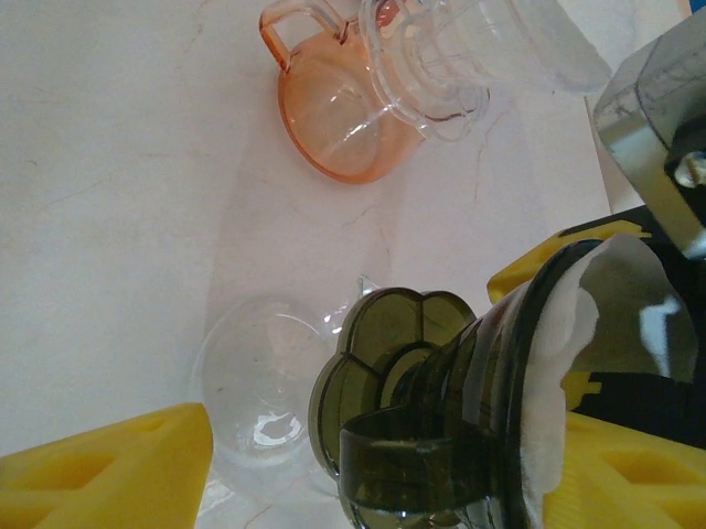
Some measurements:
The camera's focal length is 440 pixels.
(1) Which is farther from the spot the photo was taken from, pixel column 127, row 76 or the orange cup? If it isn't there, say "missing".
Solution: orange cup
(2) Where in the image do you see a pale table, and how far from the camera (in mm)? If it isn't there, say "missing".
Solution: column 110, row 165, 215 mm
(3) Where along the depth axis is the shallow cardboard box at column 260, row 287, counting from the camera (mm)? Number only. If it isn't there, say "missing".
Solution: missing
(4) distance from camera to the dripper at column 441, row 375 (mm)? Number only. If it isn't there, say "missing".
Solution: 120
